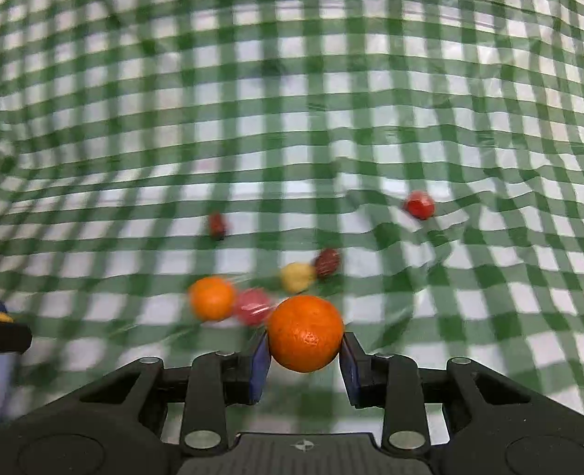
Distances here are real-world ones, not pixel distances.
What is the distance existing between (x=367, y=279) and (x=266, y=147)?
0.244 meters

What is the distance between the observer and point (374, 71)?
1.468 feet

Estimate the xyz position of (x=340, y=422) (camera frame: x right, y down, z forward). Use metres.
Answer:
(0.032, 0.126, 0.211)

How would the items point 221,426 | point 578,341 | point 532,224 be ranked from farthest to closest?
point 532,224 > point 578,341 > point 221,426

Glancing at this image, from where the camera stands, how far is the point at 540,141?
413 mm

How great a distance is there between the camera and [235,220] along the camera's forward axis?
37.4 centimetres

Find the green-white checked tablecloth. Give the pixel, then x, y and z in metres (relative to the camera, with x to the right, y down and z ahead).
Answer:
[355, 86], at (0.088, -0.216, 0.456)

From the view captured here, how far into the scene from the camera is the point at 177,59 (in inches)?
17.75

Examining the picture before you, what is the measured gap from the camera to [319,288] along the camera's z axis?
30.0 centimetres

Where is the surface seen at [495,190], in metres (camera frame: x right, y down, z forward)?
(0.257, -0.063, 0.385)

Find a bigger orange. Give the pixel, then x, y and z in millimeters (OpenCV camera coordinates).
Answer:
[306,333], at (5, 38, 133)

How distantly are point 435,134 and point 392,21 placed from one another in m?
0.184

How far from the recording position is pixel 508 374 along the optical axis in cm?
22.0

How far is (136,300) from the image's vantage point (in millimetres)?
298

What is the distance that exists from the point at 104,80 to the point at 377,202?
449mm

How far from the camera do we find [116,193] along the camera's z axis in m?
0.428

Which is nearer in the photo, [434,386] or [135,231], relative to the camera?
[434,386]

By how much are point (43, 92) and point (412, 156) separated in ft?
1.947

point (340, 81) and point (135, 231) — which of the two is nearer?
point (135, 231)
